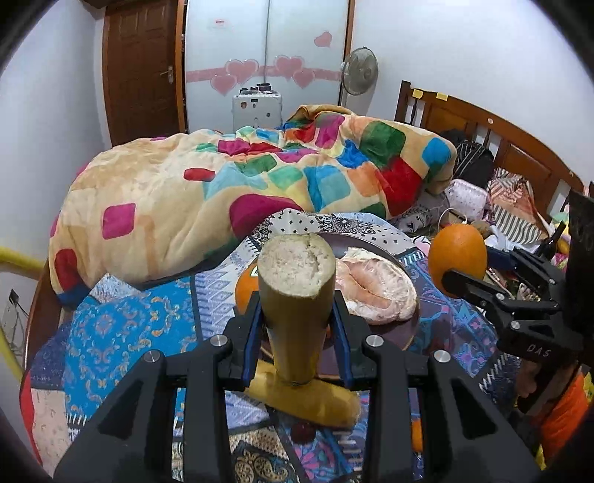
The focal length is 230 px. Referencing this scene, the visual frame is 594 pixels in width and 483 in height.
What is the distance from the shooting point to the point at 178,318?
0.217m

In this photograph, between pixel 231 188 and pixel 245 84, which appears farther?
pixel 245 84

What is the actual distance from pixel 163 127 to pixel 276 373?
261.0 centimetres

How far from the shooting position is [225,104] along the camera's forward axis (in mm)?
1604

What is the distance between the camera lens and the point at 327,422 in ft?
0.424

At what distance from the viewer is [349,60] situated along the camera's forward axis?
1.240 metres

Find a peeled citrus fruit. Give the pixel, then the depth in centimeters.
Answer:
(375, 290), 23.3 centimeters

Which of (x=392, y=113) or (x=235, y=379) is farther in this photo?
(x=392, y=113)

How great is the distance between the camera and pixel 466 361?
175mm

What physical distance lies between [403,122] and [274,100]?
955mm

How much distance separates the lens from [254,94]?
1.385 metres

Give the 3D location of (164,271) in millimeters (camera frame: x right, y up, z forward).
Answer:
(-252, -60, 376)

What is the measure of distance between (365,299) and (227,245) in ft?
0.947

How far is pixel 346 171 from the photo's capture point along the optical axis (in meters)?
0.593

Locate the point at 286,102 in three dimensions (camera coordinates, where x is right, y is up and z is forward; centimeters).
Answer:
(-9.9, 122.2, 177.6)

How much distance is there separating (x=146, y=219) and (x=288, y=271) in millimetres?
437

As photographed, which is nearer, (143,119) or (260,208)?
(260,208)

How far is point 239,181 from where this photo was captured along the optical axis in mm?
460
